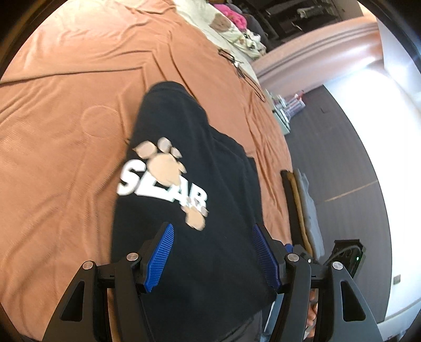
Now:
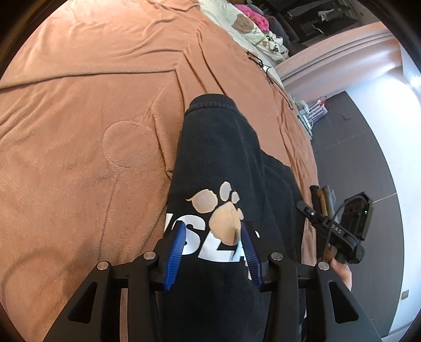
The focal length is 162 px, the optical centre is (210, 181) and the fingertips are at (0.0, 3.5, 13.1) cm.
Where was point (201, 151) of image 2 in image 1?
[148, 119]
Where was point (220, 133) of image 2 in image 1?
[167, 107]
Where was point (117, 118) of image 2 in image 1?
[92, 103]
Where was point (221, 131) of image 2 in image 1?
[168, 106]
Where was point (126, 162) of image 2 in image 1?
[96, 133]
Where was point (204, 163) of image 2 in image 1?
[149, 126]
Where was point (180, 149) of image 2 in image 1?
[135, 123]
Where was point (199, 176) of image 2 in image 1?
[143, 134]
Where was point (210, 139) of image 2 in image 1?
[157, 111]
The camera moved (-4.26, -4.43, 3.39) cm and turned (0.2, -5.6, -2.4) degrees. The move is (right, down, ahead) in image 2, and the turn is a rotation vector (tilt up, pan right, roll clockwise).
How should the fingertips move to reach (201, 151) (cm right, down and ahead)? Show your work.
Same point in image 1: (148, 119)
Lens distortion: too large to triangulate
Depth by eye: about 14.3 cm
Right of the camera = (x - centre x) * depth / focal length = (201 - 210) * 14.3 / 162 = -0.8 cm
Down from the camera = (y - centre y) * depth / focal length = (151 - 181) * 14.3 / 162 = -2.6 cm
Offset = (right, down, depth) - fingertips = (-0.8, -2.6, 14.3) - (0.0, 3.5, 13.1) = (-0.8, -6.1, 1.2) cm
Would the fingertips close on that exact spot? no
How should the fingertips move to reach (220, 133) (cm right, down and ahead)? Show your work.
Same point in image 1: (167, 107)
Lens distortion: too large to triangulate
Depth by eye: about 15.9 cm
Right of the camera: about 1.0 cm
Down from the camera: about -4.9 cm
Offset = (right, down, depth) - fingertips = (1.0, -4.9, 15.9) - (0.0, 3.5, 13.1) = (1.0, -8.4, 2.8) cm
Would the fingertips close on that exact spot? no
